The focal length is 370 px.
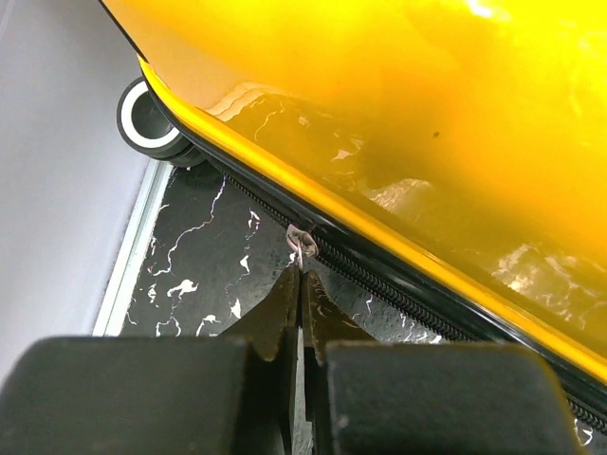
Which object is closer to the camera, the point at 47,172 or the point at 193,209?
the point at 47,172

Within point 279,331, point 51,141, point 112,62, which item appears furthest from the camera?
point 112,62

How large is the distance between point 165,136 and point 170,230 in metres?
0.072

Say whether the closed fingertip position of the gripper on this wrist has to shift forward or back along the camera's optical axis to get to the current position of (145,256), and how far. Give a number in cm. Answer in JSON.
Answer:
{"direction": "forward", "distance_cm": 13.1}

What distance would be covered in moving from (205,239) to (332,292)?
0.103 metres

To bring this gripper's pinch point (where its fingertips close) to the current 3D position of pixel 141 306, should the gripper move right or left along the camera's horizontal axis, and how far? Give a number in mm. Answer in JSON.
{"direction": "left", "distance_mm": 119}

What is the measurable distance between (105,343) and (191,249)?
0.831 ft

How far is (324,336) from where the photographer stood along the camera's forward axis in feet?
0.264

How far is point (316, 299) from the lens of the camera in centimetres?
10.8

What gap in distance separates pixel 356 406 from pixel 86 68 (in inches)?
11.15

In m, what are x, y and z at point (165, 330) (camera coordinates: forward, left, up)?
(0.270, 0.102, -0.073)

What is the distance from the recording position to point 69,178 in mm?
250

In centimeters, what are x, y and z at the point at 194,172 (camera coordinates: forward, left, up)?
(28.7, 8.6, 4.5)

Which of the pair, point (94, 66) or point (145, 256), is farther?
point (145, 256)

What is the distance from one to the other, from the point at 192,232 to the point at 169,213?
0.024m

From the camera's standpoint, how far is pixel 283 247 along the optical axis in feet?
0.893

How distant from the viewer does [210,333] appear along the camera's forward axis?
267 millimetres

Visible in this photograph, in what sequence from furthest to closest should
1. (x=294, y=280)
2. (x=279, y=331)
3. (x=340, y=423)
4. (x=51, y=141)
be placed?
1. (x=51, y=141)
2. (x=294, y=280)
3. (x=279, y=331)
4. (x=340, y=423)

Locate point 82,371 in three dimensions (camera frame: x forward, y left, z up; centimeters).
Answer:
(3.2, 1.9, -1.2)

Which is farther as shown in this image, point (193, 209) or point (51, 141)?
point (193, 209)

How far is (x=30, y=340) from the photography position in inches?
9.85

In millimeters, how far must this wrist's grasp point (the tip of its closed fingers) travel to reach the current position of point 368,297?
125

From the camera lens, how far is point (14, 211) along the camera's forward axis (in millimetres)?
217

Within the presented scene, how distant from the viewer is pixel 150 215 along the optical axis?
0.287 m

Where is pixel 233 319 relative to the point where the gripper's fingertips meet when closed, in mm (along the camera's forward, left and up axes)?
(118, 49, -45)

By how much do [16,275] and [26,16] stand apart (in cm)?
14.9

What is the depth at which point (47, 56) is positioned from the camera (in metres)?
0.212
